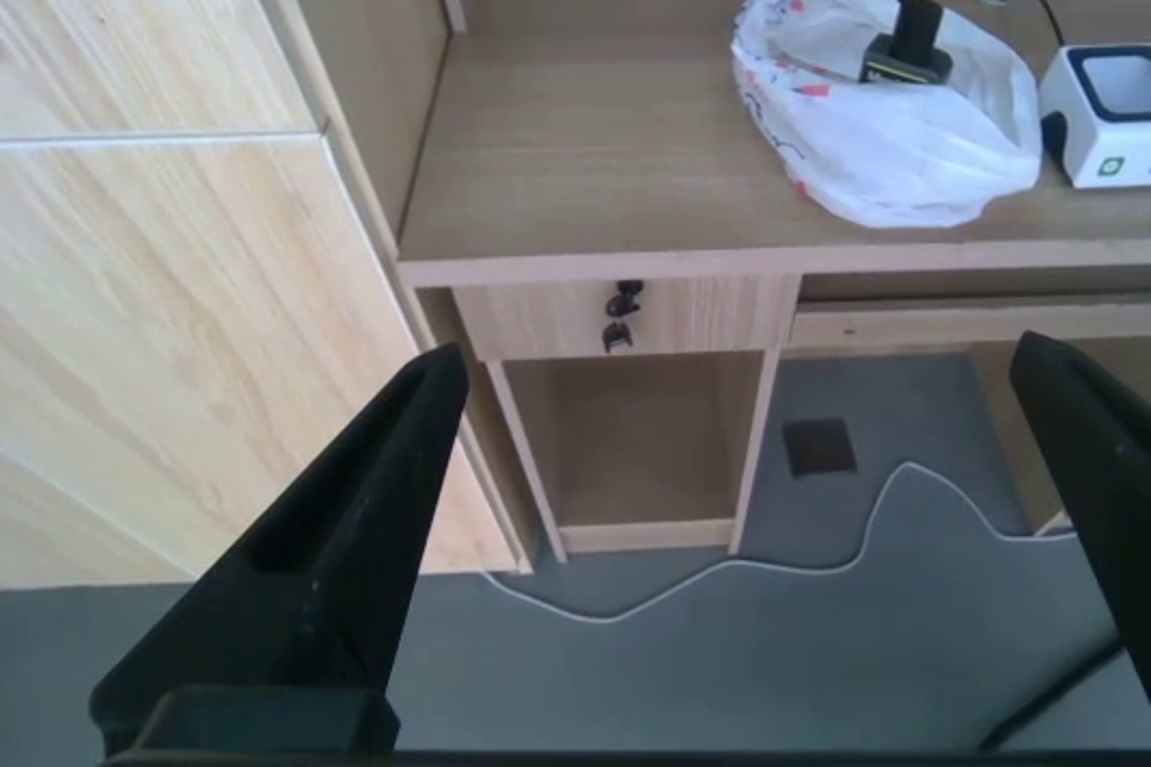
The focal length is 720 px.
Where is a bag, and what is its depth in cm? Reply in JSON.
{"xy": [902, 154], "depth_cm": 52.9}
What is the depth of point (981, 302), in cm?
66.1
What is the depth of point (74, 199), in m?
0.483
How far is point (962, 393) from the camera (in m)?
1.316
